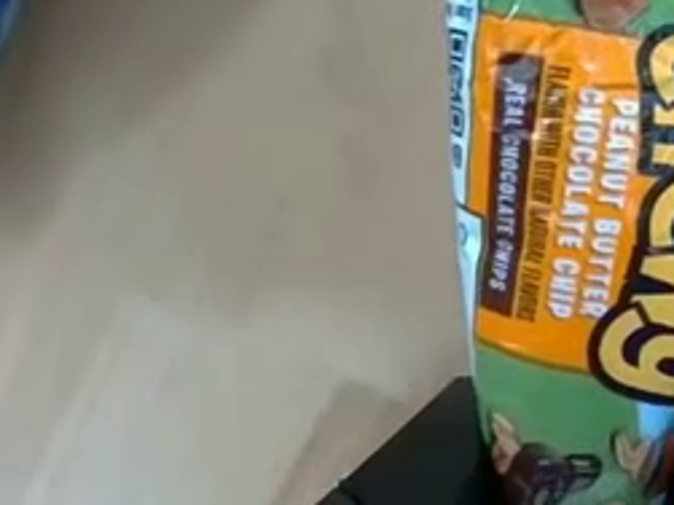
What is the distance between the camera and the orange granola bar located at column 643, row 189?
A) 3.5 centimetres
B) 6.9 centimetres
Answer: B
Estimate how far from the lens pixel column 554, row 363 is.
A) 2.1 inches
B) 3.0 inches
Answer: B
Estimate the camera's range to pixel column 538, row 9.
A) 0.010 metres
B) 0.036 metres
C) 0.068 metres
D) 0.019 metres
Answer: C
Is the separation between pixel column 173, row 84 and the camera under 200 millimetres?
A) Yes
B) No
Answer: A
